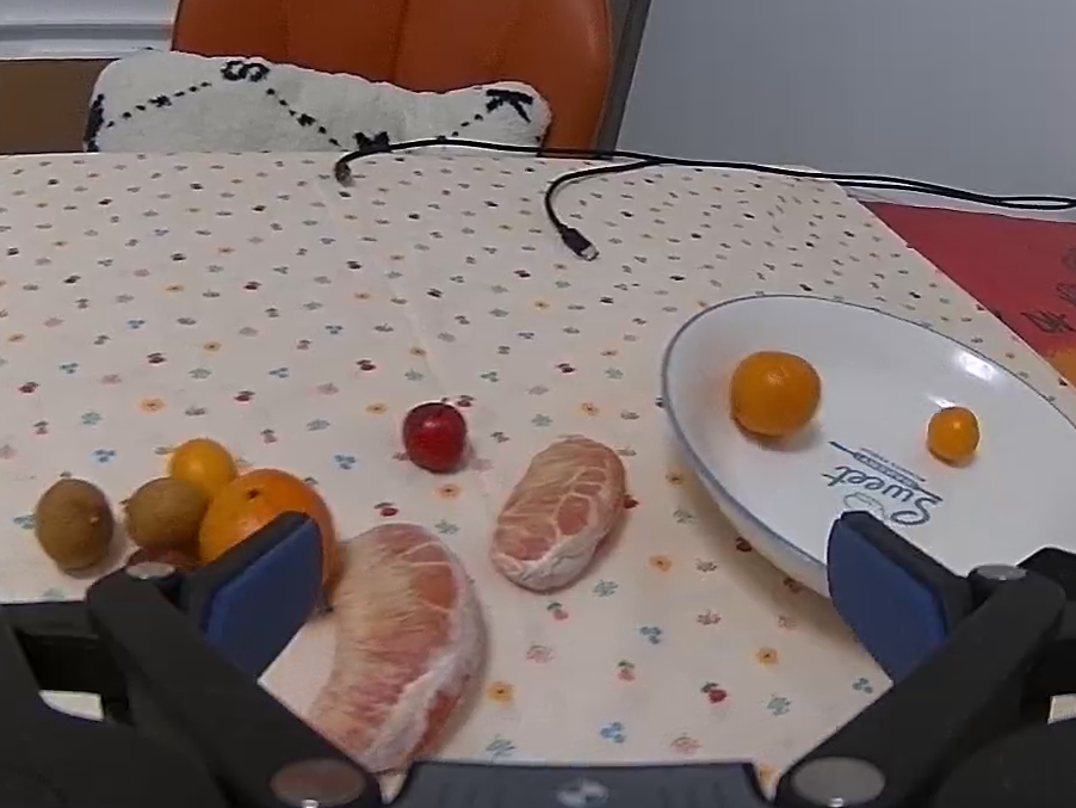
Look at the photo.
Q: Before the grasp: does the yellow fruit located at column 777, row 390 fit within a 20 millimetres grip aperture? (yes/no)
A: No
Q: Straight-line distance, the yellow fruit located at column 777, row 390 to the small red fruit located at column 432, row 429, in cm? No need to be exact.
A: 14
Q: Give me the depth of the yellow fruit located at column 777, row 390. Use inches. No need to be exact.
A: 14
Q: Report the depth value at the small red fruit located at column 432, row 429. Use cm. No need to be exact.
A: 32
